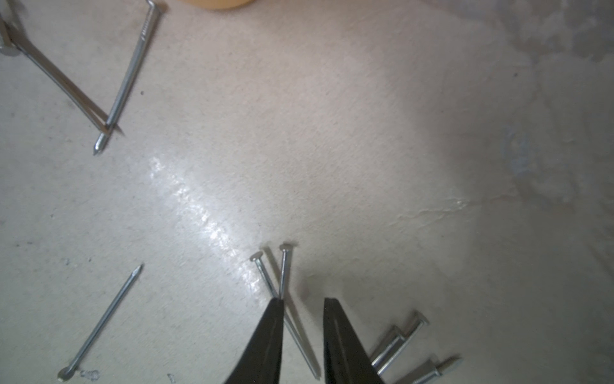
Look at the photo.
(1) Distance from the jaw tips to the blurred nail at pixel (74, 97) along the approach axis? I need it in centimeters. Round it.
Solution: 5 centimeters.
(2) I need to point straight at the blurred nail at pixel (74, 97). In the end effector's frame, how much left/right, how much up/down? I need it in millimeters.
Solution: Left 115 millimeters; up 78 millimeters.
